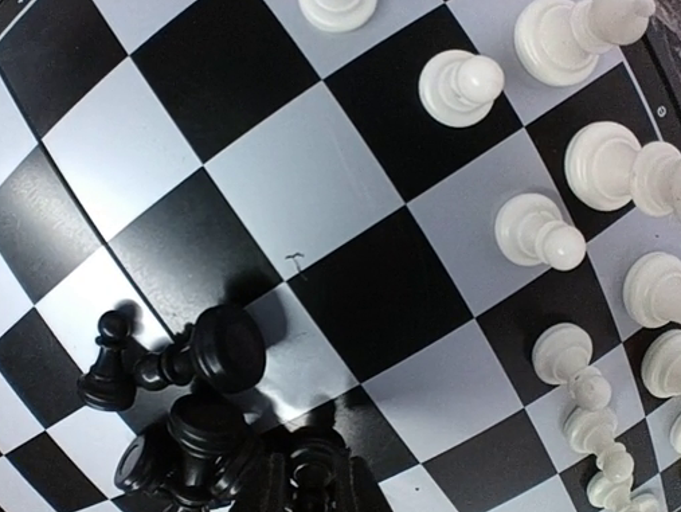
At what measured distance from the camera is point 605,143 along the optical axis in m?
0.08

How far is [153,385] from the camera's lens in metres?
0.10

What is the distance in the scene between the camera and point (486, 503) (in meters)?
0.12

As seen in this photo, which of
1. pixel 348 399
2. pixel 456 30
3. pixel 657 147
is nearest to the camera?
pixel 657 147

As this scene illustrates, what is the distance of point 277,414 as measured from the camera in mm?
112

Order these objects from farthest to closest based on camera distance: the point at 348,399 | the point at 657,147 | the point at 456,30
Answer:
the point at 348,399 → the point at 456,30 → the point at 657,147

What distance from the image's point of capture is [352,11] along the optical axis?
0.08 m

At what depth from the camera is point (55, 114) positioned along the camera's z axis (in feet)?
0.30

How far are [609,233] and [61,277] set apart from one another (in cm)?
13.7

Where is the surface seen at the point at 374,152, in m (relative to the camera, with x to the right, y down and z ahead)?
(0.007, -0.022, 0.095)

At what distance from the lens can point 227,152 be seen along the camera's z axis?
0.10m

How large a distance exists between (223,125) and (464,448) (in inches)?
3.98

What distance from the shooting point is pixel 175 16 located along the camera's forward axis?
87 millimetres

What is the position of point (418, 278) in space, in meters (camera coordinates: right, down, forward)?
(0.017, 0.005, 0.102)

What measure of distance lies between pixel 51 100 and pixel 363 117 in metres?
0.07

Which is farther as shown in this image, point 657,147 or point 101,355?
point 101,355

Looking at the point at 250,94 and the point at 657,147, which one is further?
the point at 250,94

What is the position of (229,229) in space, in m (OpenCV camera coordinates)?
(-0.025, -0.006, 0.100)

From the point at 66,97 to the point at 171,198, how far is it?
37mm

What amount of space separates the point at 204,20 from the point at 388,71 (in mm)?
41

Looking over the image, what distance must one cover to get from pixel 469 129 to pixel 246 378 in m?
0.07

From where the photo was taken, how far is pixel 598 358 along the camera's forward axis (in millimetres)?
107
